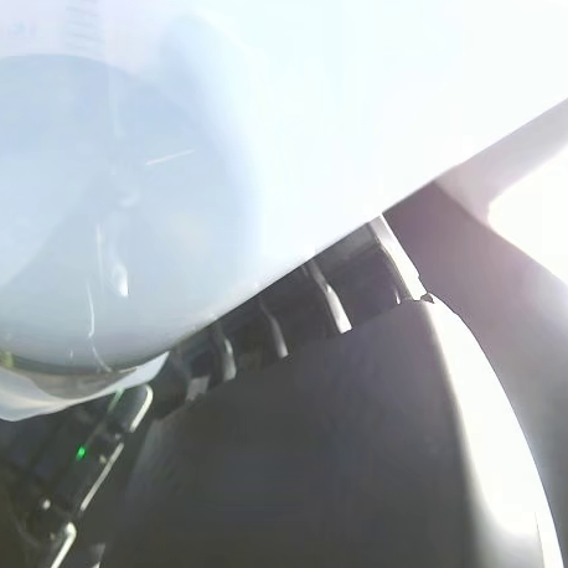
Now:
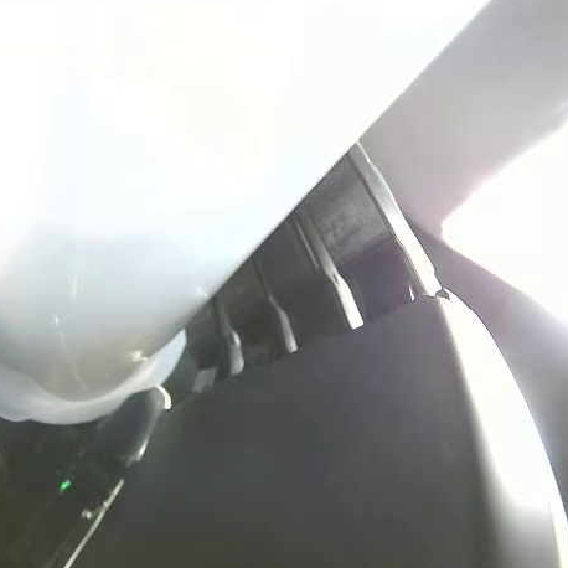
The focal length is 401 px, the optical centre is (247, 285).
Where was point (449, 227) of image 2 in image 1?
[497, 210]
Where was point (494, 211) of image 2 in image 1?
[545, 196]
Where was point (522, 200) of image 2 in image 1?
out of view
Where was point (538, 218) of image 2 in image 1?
out of view
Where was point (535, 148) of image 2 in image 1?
out of view
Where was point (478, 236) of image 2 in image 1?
[525, 222]
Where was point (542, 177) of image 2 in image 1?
out of view
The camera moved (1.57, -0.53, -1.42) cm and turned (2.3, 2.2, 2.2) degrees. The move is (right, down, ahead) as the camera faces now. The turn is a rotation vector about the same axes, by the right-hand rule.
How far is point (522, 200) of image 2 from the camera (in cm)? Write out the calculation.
Match in image 1: out of view, so can't triangulate
Depth by eye ≈ 42.1 cm
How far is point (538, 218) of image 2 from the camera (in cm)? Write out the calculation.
Match in image 1: out of view, so can't triangulate
Depth by eye ≈ 42.7 cm
